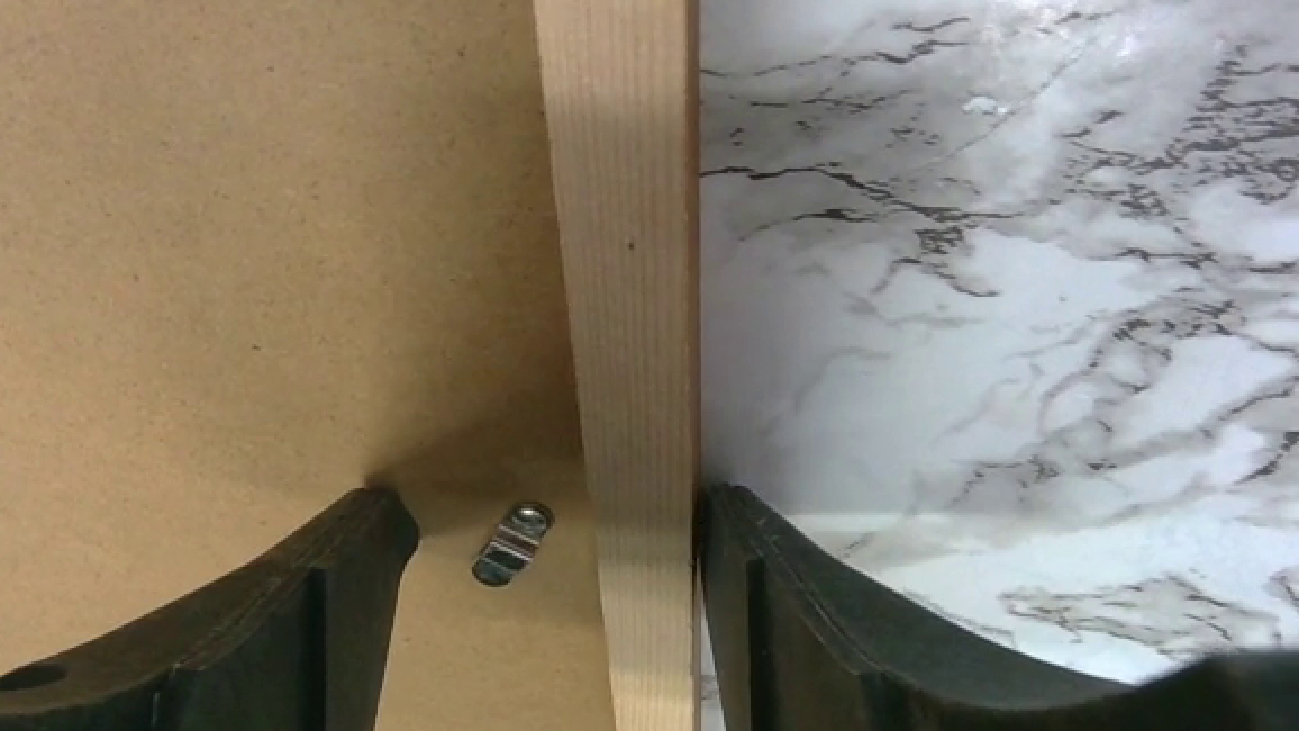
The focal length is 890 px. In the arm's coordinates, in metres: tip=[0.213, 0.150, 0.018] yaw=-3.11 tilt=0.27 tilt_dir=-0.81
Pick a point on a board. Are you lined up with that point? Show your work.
Board: at (176, 163)
Going straight down, the gripper lands at: (550, 507)
Offset right in the image ≈ -0.048 m
Offset up in the image ≈ 0.060 m
Image right, in the arm's axes = (cos(yaw), sin(yaw)) = (cos(-3.11), sin(-3.11)) = (-1.000, -0.032)
Image up, in the arm's axes = (-sin(yaw), cos(yaw)) = (0.032, -1.000)
Move = offset right × image right + offset up × image up = -0.048 × (-1.000, -0.032) + 0.060 × (0.032, -1.000) = (0.050, -0.058) m
Target = tip + move = (0.213, 0.150) + (0.050, -0.058) = (0.263, 0.092) m
Length of the move = √(0.050² + (-0.058)²) = 0.077 m
Lined up (within 0.02 m)? 0.077 ≥ 0.02, so no
